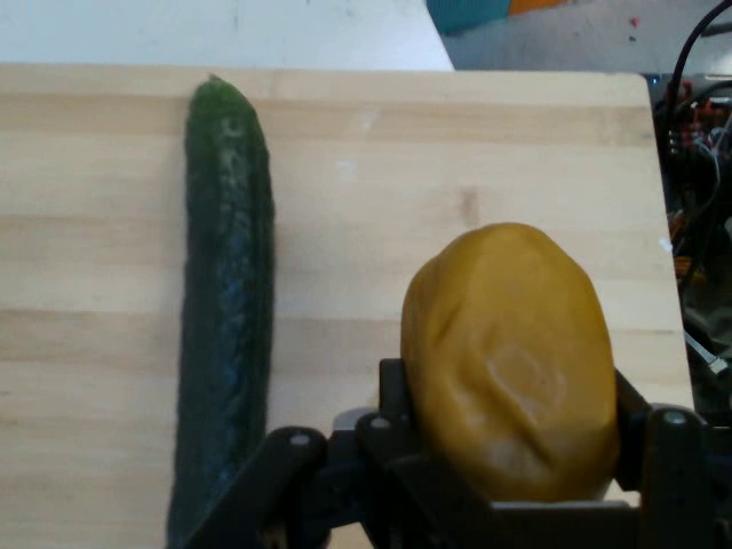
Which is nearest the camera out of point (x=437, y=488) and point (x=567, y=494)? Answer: Point (x=437, y=488).
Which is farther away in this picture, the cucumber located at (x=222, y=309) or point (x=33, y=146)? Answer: Point (x=33, y=146).
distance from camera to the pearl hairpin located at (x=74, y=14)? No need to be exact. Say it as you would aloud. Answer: Pearl hairpin not found.
